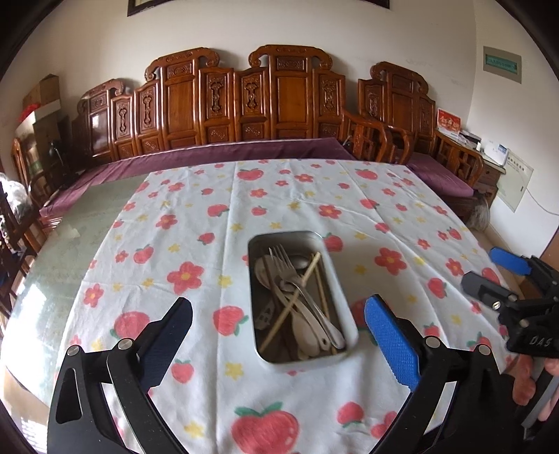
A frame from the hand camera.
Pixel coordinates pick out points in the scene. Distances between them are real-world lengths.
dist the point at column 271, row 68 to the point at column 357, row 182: 99.5 centimeters.
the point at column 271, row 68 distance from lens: 101.1 centimeters.
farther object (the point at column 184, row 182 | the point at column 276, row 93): The point at column 276, row 93.
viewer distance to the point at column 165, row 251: 39.1 centimeters.
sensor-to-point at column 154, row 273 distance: 34.9 centimeters.
